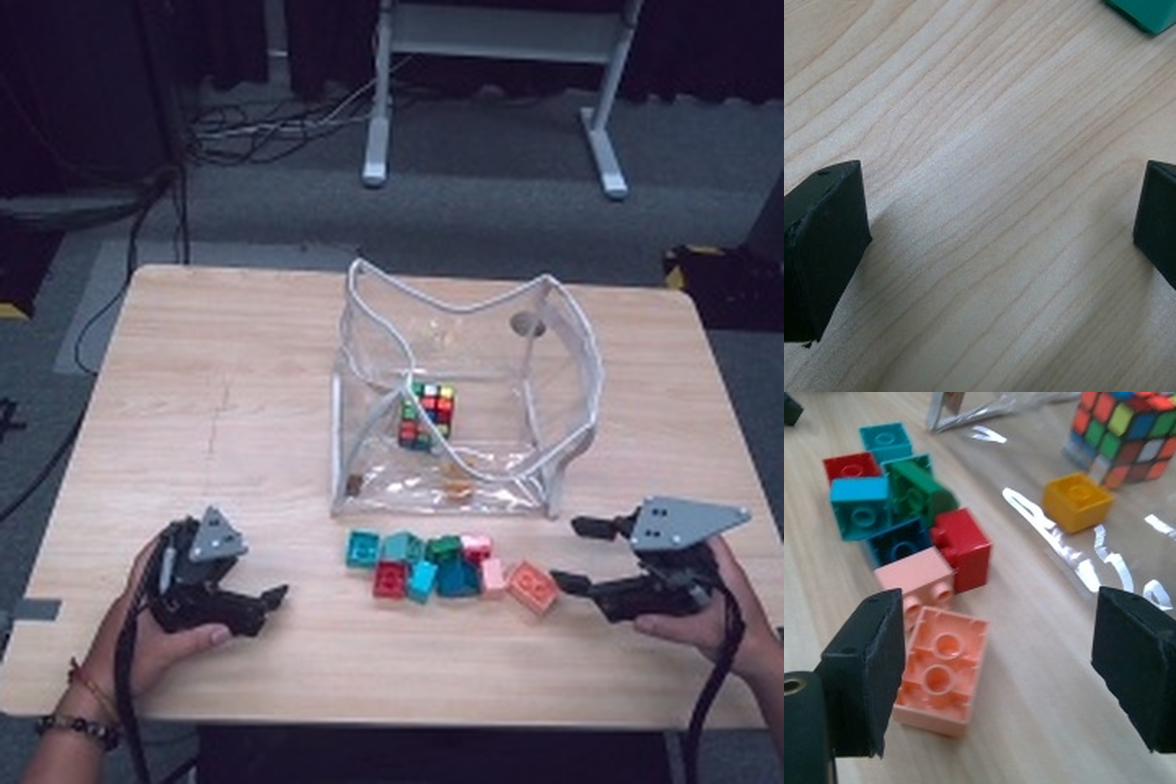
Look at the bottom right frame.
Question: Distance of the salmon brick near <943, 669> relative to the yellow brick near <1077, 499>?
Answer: Just about 141mm.

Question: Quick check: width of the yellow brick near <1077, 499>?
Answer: 39mm wide.

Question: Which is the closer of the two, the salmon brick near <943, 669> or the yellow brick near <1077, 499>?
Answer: The salmon brick is closer.

